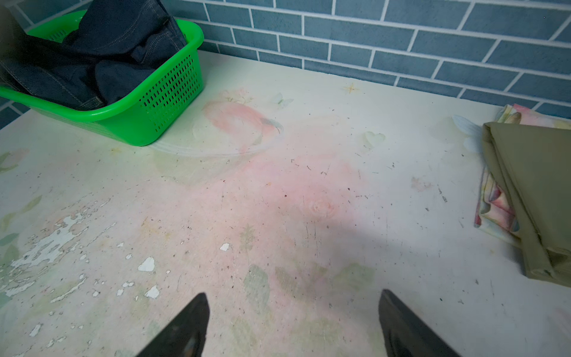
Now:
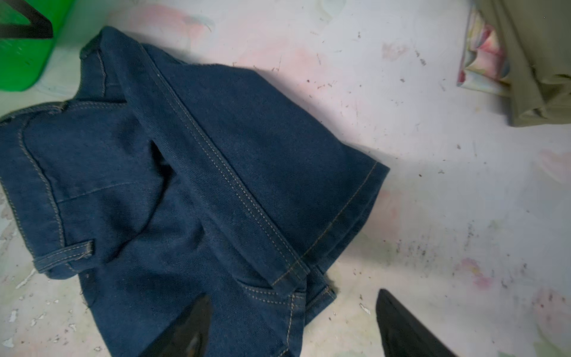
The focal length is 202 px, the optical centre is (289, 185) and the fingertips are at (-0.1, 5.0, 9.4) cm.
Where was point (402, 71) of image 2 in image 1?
[427, 202]
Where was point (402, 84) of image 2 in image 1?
[427, 213]
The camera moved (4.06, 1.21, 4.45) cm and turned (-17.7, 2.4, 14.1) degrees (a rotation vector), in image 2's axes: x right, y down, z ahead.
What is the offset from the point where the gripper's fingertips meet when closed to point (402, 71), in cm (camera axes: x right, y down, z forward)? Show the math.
Match in image 1: (427, 202)
Lens distortion: small, but non-square pixels can throw off triangulation
Depth by eye ≈ 23.5 cm
Right of the camera ≈ 13.1 cm
Down from the camera ≈ -12.5 cm
Offset = (right, down, depth) - fingertips = (13.1, -12.5, 23.5) - (-0.1, 5.0, 9.4) = (13.2, -17.5, 14.1) cm
Between the fingers? no
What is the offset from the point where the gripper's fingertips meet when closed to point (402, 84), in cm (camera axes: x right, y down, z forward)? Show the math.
Match in image 1: (427, 213)
Lens distortion: small, but non-square pixels can throw off triangulation
Depth by eye ≈ 23.1 cm
Right of the camera ≈ 12.9 cm
Down from the camera ≈ -10.9 cm
Offset = (right, down, depth) - fingertips = (12.9, -10.9, 23.1) - (-0.1, 5.0, 9.4) = (13.0, -15.9, 13.7) cm
Between the fingers? no
